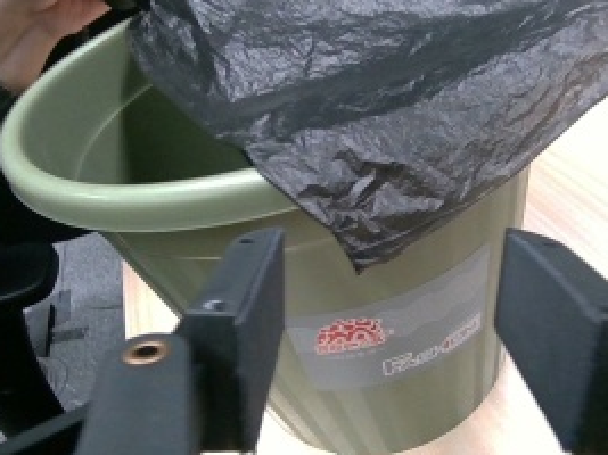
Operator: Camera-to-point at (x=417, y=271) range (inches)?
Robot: The depth is 6.5 inches.
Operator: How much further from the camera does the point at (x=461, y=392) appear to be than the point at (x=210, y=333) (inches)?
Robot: That's about 6.3 inches.
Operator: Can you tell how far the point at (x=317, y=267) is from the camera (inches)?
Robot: Around 6.1 inches.
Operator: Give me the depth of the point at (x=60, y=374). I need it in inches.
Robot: Roughly 53.0 inches.
